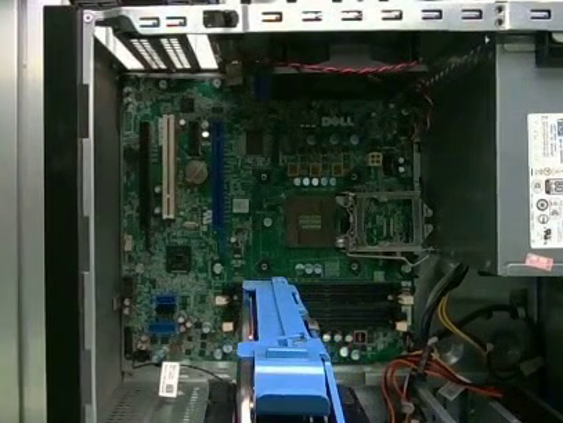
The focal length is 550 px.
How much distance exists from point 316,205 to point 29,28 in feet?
0.968

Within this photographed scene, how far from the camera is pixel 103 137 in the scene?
1.337 feet

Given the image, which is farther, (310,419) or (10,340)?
(10,340)

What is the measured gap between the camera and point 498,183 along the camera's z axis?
0.323 metres

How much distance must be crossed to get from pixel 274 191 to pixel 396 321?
14.3 cm

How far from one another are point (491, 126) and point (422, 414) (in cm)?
23.2

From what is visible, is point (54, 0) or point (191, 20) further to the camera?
point (54, 0)

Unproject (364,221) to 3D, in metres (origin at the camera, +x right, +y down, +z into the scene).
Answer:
(0.068, 0.008, 0.459)

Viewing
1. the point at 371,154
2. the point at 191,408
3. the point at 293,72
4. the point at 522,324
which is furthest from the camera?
the point at 522,324

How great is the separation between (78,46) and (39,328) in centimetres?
28.1

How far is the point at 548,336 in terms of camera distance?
46.2 centimetres

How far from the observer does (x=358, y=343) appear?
45.6 cm

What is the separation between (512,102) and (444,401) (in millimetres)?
255

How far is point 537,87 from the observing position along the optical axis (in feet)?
1.056

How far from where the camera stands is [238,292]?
0.452 meters

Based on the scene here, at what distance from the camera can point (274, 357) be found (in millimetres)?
146

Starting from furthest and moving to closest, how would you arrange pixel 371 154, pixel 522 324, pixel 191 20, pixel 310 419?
1. pixel 522 324
2. pixel 371 154
3. pixel 191 20
4. pixel 310 419

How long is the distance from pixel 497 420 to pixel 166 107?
1.154ft

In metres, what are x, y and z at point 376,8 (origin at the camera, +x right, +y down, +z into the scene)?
(0.052, -0.112, 0.301)

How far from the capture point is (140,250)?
17.82 inches

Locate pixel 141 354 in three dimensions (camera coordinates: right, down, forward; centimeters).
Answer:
(-11.7, 11.9, 45.2)

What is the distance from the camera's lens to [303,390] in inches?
5.08
